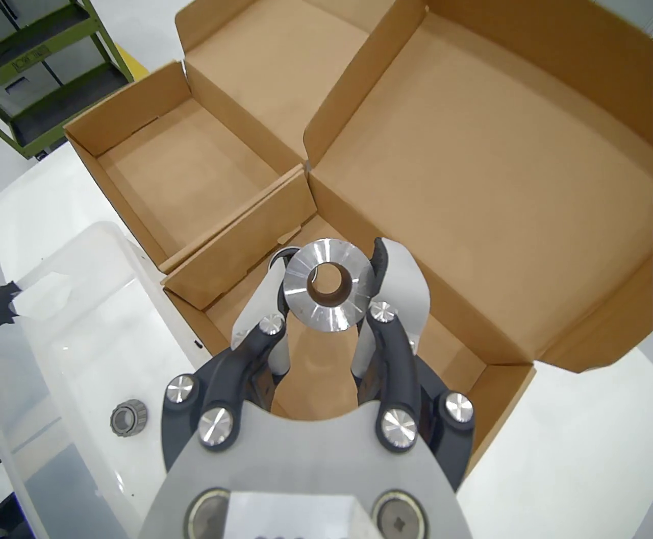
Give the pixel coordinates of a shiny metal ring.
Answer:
(314, 313)

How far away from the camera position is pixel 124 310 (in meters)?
0.308

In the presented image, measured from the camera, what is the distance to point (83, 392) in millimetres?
275

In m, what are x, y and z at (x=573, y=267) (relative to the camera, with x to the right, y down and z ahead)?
(0.222, 0.008, 0.197)

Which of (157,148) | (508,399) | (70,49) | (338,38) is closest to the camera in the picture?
(508,399)

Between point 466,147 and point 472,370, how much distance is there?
24.4cm

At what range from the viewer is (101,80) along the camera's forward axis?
3.840 feet

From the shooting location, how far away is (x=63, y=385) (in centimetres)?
27.7

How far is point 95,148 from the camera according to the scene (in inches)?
14.89

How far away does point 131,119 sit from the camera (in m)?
0.389

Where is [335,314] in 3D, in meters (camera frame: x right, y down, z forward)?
(0.007, 0.026, 0.112)

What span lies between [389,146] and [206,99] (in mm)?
328

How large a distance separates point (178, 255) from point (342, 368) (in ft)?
0.722

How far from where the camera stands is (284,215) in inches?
12.13

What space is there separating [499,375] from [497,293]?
96mm

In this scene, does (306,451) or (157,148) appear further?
(157,148)

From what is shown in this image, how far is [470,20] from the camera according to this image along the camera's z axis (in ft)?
0.679
